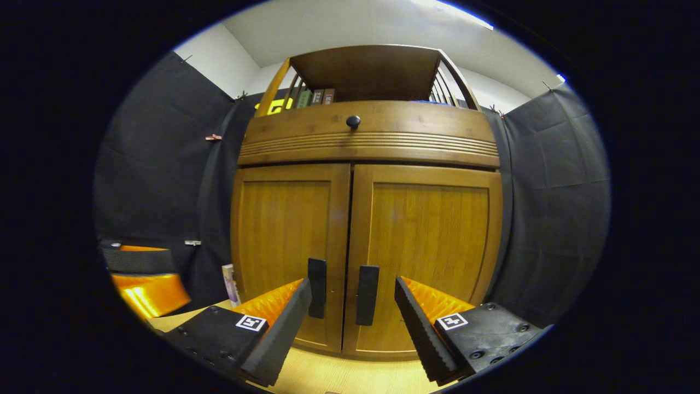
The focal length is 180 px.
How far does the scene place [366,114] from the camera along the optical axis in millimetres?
231
